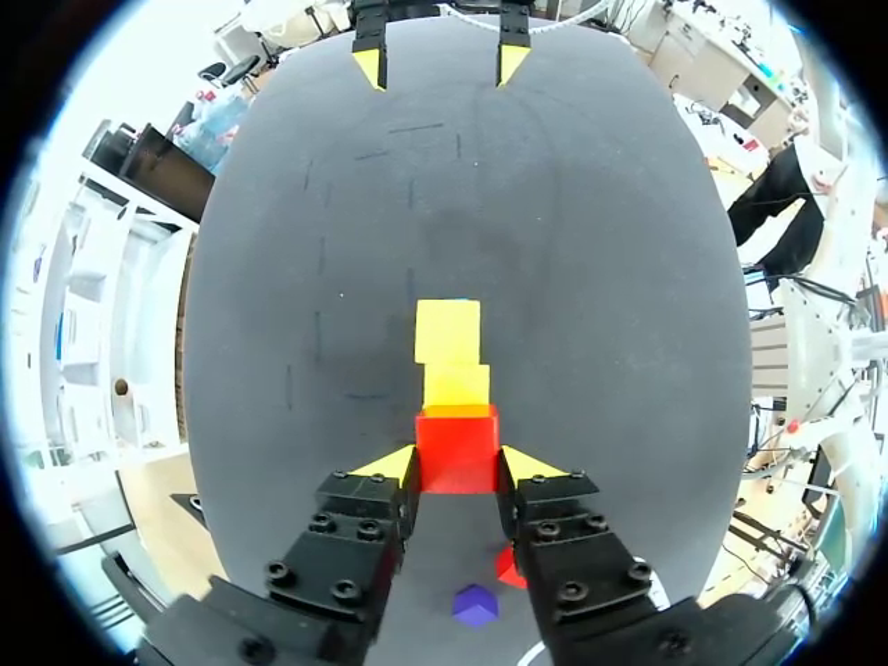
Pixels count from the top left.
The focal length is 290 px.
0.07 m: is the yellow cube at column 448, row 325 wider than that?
no
